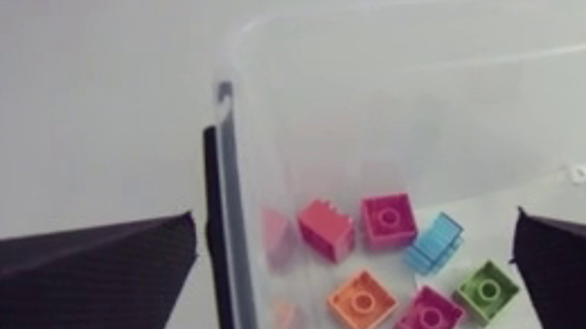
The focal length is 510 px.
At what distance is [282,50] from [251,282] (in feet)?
0.366

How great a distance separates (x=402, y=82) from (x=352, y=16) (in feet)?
0.169

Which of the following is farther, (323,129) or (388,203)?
(388,203)

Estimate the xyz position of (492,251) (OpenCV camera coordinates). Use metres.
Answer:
(0.138, 0.064, 0.338)

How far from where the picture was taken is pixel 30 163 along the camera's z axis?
0.400m

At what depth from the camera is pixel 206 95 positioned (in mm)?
425

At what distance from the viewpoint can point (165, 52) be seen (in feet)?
1.488

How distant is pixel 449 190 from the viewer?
347 mm

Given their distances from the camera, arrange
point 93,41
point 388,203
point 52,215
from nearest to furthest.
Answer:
point 388,203
point 52,215
point 93,41

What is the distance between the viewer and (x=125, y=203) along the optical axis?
0.377 meters

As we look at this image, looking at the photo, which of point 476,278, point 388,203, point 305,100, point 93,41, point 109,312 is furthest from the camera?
point 93,41

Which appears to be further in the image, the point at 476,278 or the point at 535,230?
the point at 476,278

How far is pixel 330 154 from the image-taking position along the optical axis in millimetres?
295

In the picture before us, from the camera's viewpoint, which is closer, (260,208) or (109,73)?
(260,208)

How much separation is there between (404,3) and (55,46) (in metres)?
0.388

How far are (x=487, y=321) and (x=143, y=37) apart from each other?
15.14 inches

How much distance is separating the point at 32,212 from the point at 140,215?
3.82 inches

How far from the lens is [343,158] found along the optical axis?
300 millimetres

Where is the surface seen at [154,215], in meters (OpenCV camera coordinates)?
(-0.103, 0.039, 0.371)

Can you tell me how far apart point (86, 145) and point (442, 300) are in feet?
0.988

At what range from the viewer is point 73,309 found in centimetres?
6.9

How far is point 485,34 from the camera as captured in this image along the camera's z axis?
0.771 ft

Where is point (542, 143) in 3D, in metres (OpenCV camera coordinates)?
(0.168, -0.011, 0.318)
